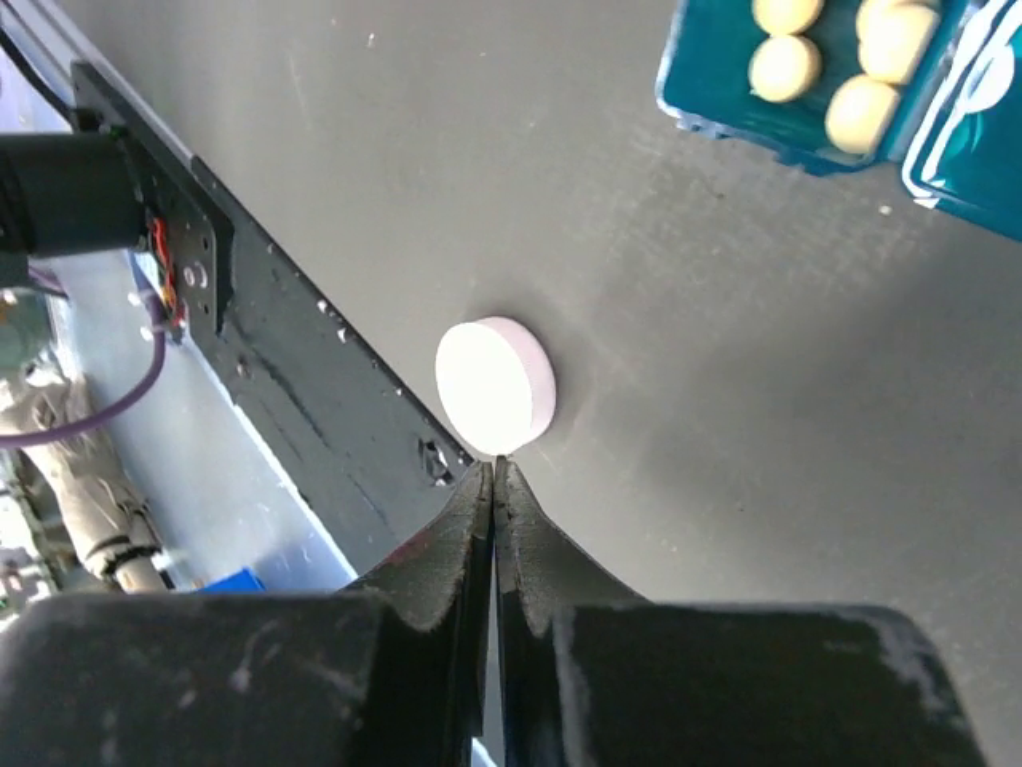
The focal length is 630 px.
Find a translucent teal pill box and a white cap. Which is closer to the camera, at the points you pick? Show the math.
Translucent teal pill box: at (952, 136), depth ≈ 7.8 cm
White cap: at (495, 374), depth ≈ 17.5 cm
Depths: 7.8 < 17.5
Answer: translucent teal pill box
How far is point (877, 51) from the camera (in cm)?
9.0
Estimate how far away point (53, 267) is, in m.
0.62
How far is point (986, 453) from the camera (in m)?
0.11
